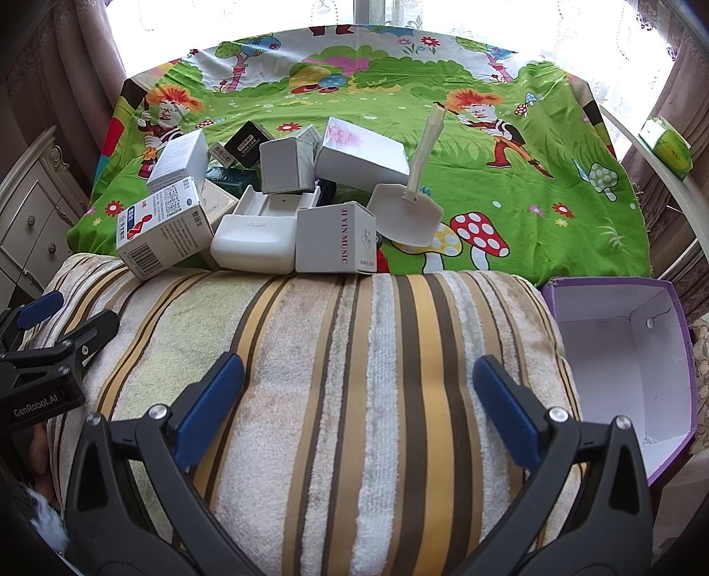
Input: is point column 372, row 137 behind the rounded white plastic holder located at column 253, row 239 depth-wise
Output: Yes.
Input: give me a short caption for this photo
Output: gripper facing a pile of small boxes on a cartoon-print cloth
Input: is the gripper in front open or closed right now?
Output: it's open
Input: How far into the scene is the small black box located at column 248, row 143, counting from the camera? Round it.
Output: 9 in.
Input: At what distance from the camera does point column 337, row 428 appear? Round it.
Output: 3 in.
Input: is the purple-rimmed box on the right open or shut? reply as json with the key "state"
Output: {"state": "open"}
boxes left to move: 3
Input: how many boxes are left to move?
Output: 3 boxes
